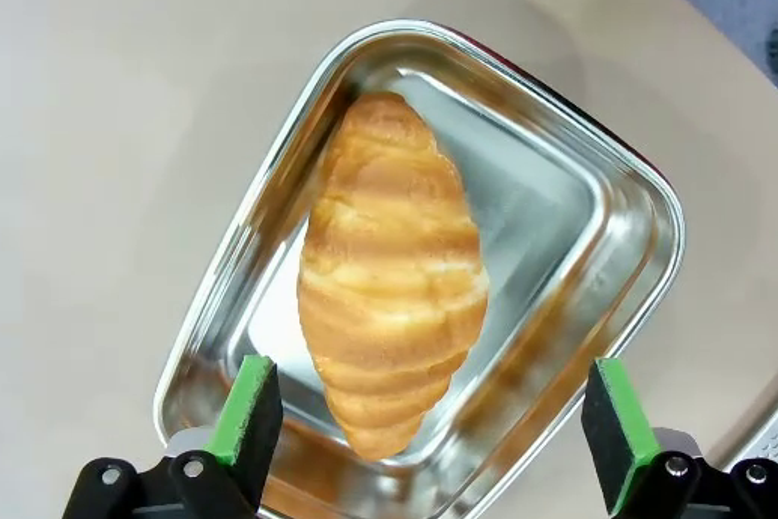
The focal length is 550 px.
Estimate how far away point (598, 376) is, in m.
0.126
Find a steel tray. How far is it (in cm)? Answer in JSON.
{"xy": [583, 220], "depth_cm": 21.1}
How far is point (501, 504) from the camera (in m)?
0.253
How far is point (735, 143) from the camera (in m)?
0.208
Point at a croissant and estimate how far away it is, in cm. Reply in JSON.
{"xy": [390, 271], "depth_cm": 17.3}
